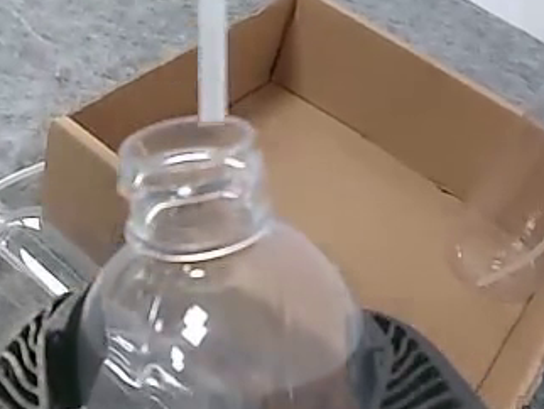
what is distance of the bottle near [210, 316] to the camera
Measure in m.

0.109 m

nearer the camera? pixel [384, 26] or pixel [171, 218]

pixel [171, 218]

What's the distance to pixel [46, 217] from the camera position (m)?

0.278 m

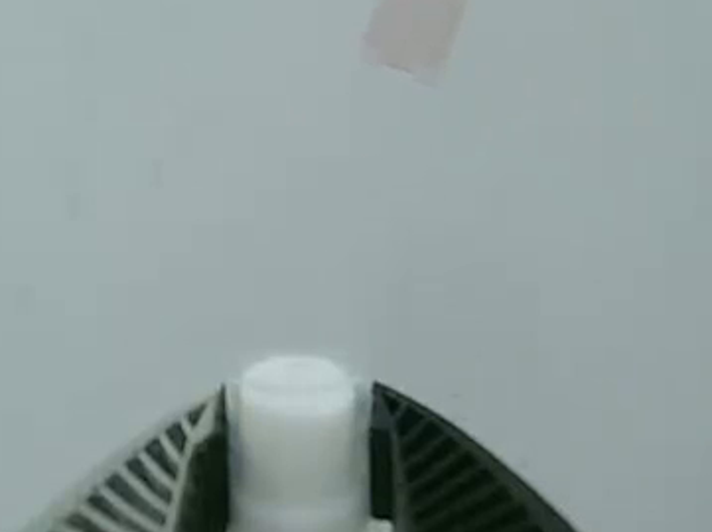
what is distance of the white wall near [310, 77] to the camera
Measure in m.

0.575 m

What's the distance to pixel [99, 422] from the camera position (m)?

0.615 m

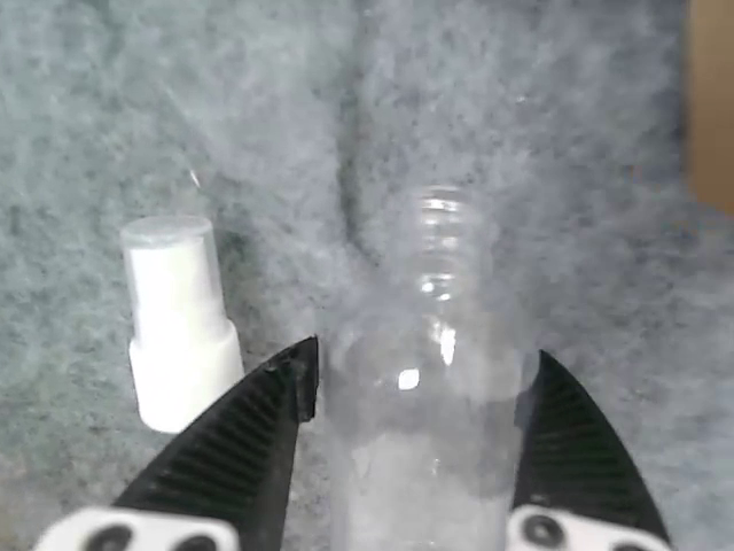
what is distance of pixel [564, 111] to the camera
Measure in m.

0.122 m

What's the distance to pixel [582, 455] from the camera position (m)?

0.095 m

